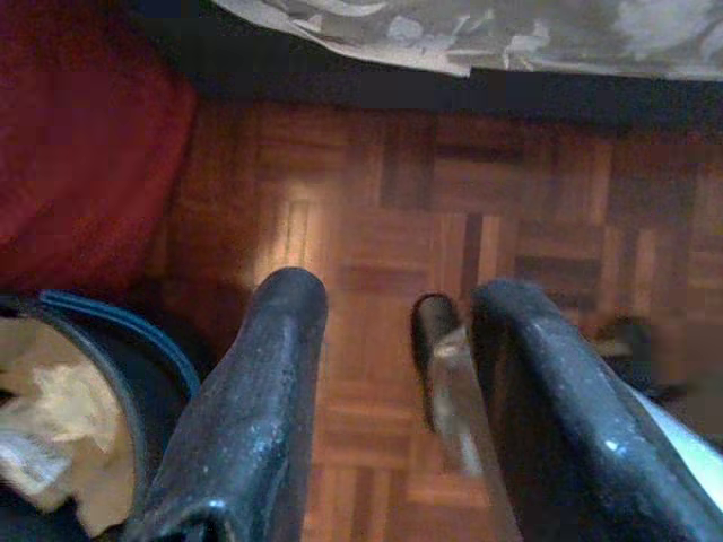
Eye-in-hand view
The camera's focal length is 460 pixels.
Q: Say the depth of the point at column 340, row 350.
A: 67.3cm
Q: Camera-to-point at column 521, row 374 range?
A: 7.3cm
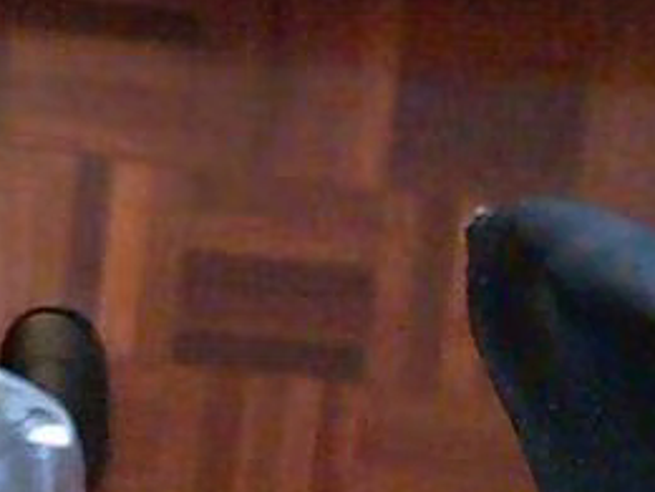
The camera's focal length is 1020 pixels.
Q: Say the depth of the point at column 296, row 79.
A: 69.6cm
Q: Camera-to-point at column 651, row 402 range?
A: 7.7cm
